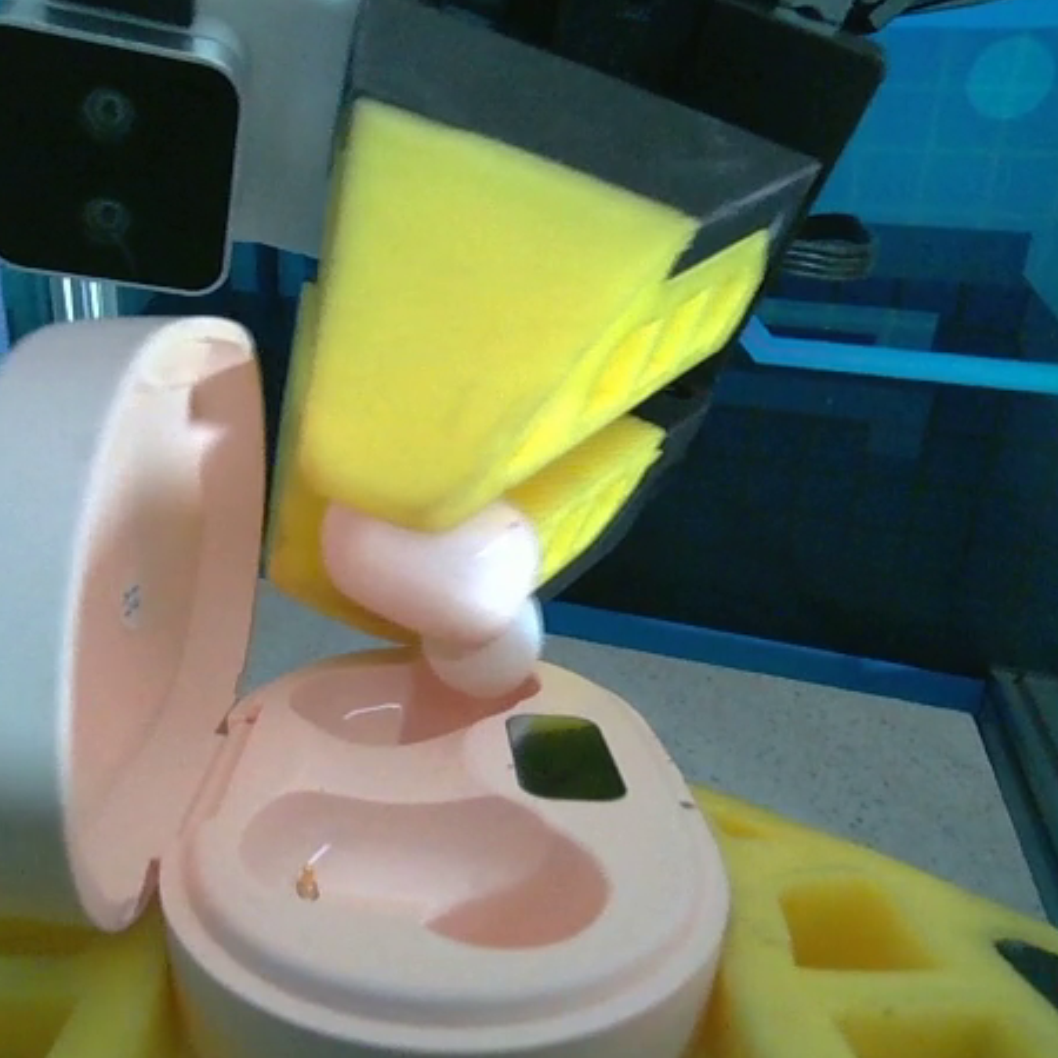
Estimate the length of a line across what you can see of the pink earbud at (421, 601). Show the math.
True size ≈ 1.7 cm
Endpoints: (357, 602), (535, 600)
Apparent size = √((535 - 357)² + (602 - 600)²) = 178 px
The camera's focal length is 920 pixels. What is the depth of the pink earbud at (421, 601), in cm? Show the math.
Distance = focal length · true size / apparent size = 920 · 1.7 / 178 = 8.8 cm
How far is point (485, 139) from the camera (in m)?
0.082
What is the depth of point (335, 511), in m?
0.082
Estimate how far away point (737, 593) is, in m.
0.676
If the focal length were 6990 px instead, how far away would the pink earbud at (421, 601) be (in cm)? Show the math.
Distance = focal length · true size / apparent size = 6990 · 1.7 / 178 = 66.8 cm
